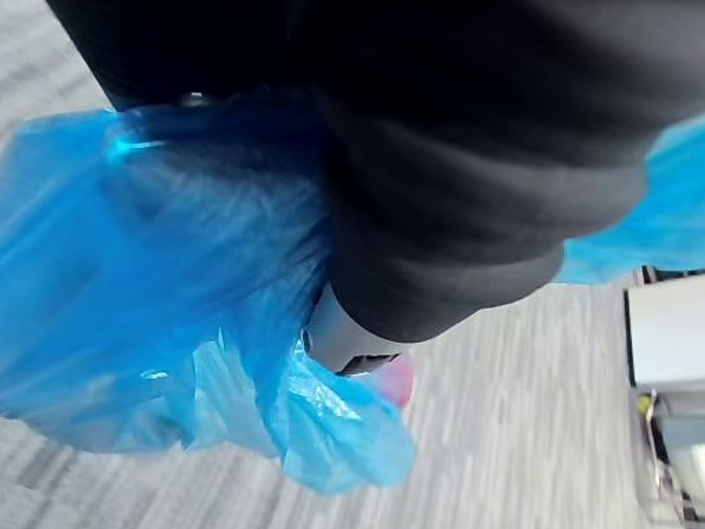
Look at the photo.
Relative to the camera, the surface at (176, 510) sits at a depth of 0.63 meters.
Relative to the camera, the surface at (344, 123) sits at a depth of 0.06 meters.
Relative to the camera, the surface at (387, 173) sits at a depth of 0.06 meters.
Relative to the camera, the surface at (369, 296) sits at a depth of 0.08 meters.
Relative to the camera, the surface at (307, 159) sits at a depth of 0.08 meters.
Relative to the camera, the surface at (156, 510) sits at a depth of 0.61 meters.
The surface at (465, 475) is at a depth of 1.25 meters.
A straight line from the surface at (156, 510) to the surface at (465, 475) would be 0.94 meters long.
